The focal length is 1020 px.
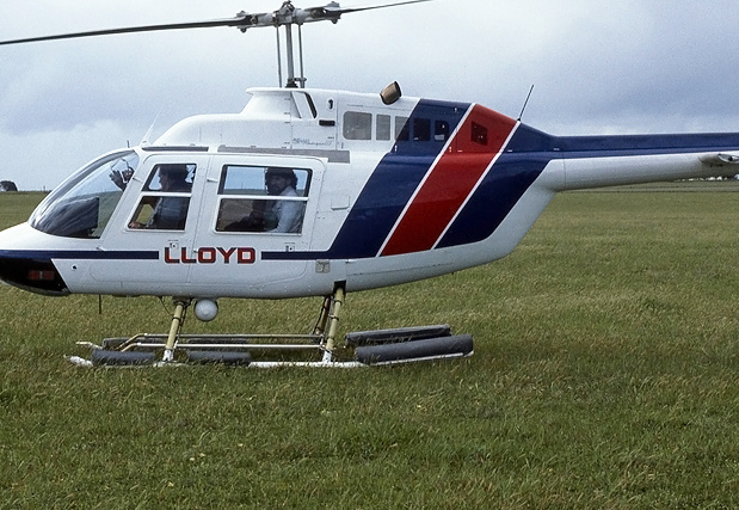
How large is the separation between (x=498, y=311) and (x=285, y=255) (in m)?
5.16

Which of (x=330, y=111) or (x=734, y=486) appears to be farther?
(x=330, y=111)

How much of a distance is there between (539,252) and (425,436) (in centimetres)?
1698

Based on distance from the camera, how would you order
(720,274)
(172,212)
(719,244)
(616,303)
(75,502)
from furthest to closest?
(719,244) → (720,274) → (616,303) → (172,212) → (75,502)

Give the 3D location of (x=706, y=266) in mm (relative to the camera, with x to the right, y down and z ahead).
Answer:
(7106, 255, 21128)

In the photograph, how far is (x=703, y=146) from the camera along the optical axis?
469 inches

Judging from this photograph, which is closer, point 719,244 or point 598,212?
point 719,244

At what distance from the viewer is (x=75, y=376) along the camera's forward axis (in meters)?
10.7

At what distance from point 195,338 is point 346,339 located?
1865 millimetres

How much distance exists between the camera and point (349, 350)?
1267 centimetres

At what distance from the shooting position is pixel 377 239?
460 inches

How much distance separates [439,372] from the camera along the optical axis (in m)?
10.9

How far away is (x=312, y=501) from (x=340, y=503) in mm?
200

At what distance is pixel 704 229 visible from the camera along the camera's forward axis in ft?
108

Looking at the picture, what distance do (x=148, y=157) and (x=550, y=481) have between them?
6378 millimetres

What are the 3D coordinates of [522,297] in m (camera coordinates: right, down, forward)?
(2.61, 0.73, 17.28)

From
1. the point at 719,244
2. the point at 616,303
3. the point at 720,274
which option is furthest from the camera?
the point at 719,244

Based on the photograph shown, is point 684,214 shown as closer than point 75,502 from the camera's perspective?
No

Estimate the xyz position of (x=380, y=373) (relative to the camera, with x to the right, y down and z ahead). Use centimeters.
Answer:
(12, 125, 1084)

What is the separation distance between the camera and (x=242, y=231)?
11.4 meters

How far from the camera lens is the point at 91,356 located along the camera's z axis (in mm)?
11876

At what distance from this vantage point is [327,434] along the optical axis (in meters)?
8.36

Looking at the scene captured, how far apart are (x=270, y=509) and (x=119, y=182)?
5.83m
